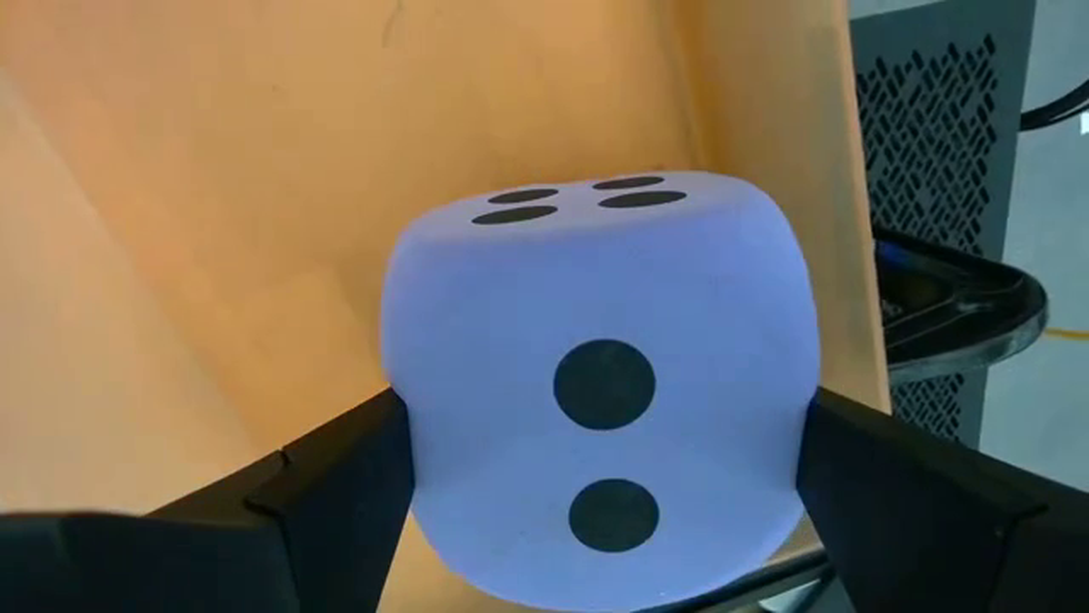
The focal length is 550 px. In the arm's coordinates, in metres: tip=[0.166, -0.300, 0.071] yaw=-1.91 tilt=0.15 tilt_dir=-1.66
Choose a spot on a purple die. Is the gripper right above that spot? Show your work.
Purple die: pixel (594, 409)
Where the gripper would land: (600, 404)
Offset right in the image: about -0.005 m
Offset up in the image: about 0.008 m
Image right, in the arm's axes = (cos(yaw), sin(yaw)) = (cos(-1.91), sin(-1.91)) = (-0.333, -0.943)
Image up, in the arm's axes = (-sin(yaw), cos(yaw)) = (0.943, -0.333)
Move = offset right * image right + offset up * image up = -0.005 * (-0.333, -0.943) + 0.008 * (0.943, -0.333) = (0.009, 0.002) m
New position = tip + move = (0.166, -0.300) + (0.009, 0.002) = (0.175, -0.298) m
Distance to move = sqrt(0.009^2 + 0.002^2) = 0.009 m
Lined up (within 0.02 m)? 0.009 < 0.02, so yes
